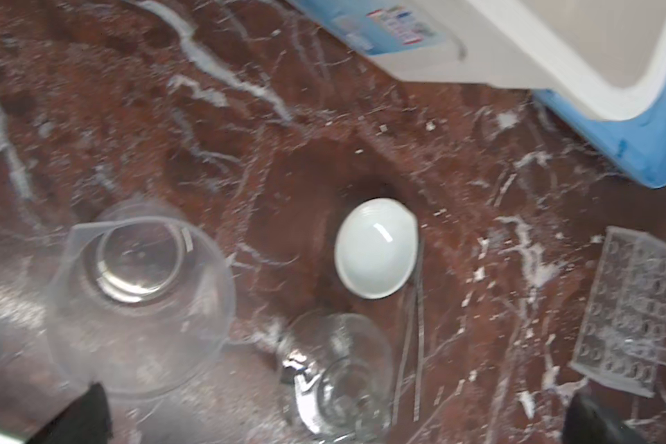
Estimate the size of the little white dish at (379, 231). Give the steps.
Actual size ≈ 6.7 cm
Edges: (376, 199), (376, 298)
Apparent size = 298 − 199 = 99 px
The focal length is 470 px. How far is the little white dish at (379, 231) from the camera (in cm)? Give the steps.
Distance from the camera = focal length × actual size ÷ apparent size = 470 × 6.7 ÷ 99 = 31.8 cm
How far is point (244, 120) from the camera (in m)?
0.308
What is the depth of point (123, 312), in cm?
28.4
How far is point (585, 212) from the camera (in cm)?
44.4
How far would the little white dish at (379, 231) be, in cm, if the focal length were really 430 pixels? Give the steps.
Distance from the camera = focal length × actual size ÷ apparent size = 430 × 6.7 ÷ 99 = 29.1 cm
